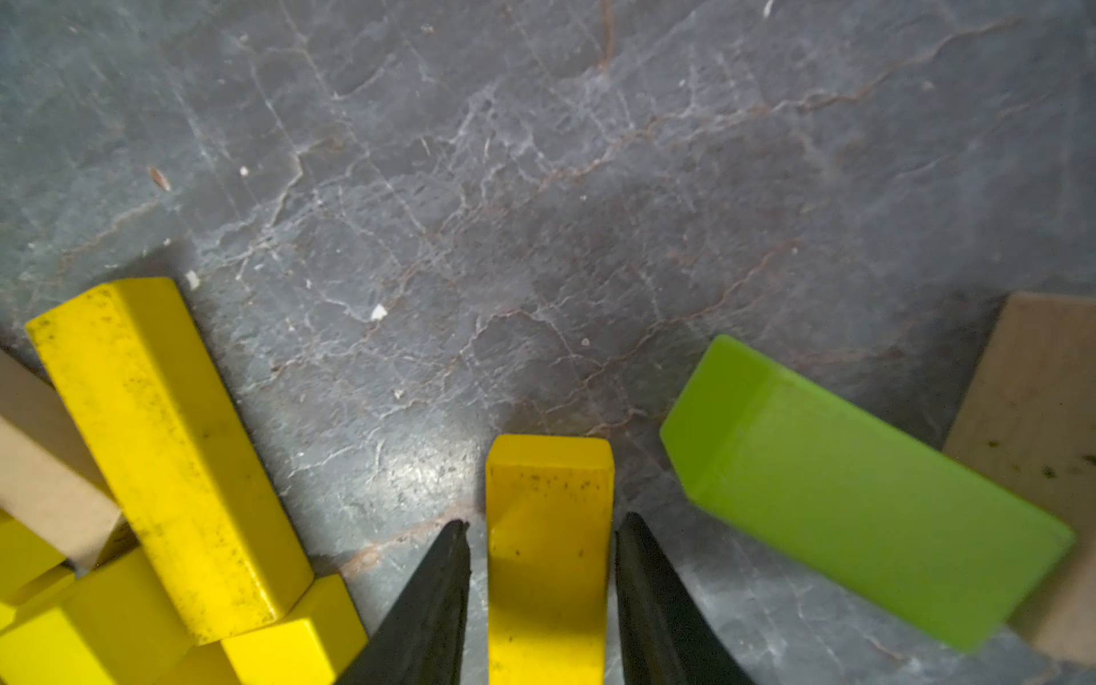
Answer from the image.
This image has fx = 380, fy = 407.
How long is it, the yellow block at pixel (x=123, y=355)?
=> Around 91mm, longest side.
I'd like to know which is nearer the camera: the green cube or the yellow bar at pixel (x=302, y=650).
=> The green cube, it seems.
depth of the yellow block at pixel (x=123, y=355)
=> That's 94mm.
